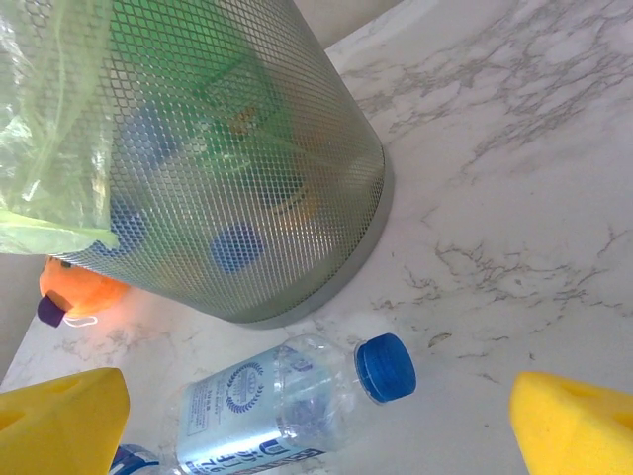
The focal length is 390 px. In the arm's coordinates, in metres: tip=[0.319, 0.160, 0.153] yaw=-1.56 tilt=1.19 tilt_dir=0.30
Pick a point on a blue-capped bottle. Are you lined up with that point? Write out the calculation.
Blue-capped bottle: at (282, 401)
Going straight down, the gripper lands at: (492, 466)
Error right in the picture ≈ -0.082 m
Error up in the picture ≈ 0.030 m
Picture right, in the arm's axes = (cos(yaw), sin(yaw)) = (cos(-1.56), sin(-1.56)) = (0.011, -1.000)
Picture up, in the arm's axes = (-sin(yaw), cos(yaw)) = (1.000, 0.011)
Move = error right × picture right + error up × picture up = -0.082 × (0.011, -1.000) + 0.030 × (1.000, 0.011) = (0.029, 0.082) m
Goal = tip + move = (0.319, 0.160) + (0.029, 0.082) = (0.348, 0.242) m
Length of the move = √(0.029² + 0.082²) = 0.087 m
Lined up (within 0.02 m)? 0.087 ≥ 0.02, so no
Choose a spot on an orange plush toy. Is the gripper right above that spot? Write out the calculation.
Orange plush toy: at (74, 287)
Going straight down, the gripper lands at: (492, 466)
Error right in the picture ≈ -0.372 m
Error up in the picture ≈ 0.191 m
Picture right, in the arm's axes = (cos(yaw), sin(yaw)) = (cos(-1.56), sin(-1.56)) = (0.011, -1.000)
Picture up, in the arm's axes = (-sin(yaw), cos(yaw)) = (1.000, 0.011)
Move = error right × picture right + error up × picture up = -0.372 × (0.011, -1.000) + 0.191 × (1.000, 0.011) = (0.187, 0.374) m
Goal = tip + move = (0.319, 0.160) + (0.187, 0.374) = (0.506, 0.534) m
Length of the move = √(0.187² + 0.374²) = 0.418 m
Lined up (within 0.02 m)? 0.418 ≥ 0.02, so no
